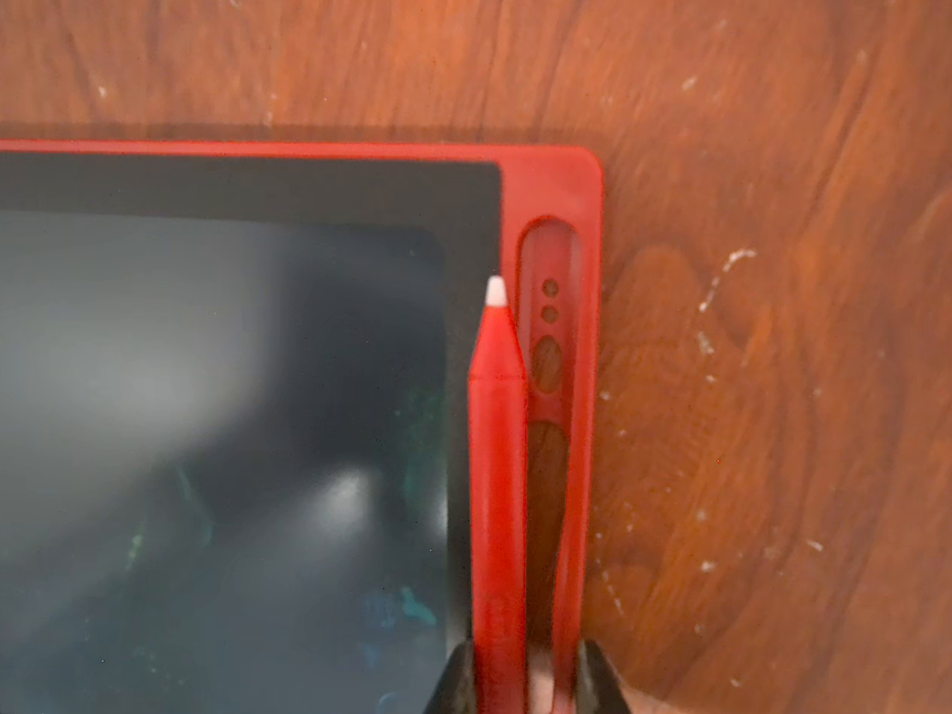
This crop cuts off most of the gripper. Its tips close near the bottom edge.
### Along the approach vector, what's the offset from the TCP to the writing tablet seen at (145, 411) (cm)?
About 2.2 cm.

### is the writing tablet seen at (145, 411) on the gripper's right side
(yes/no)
No.

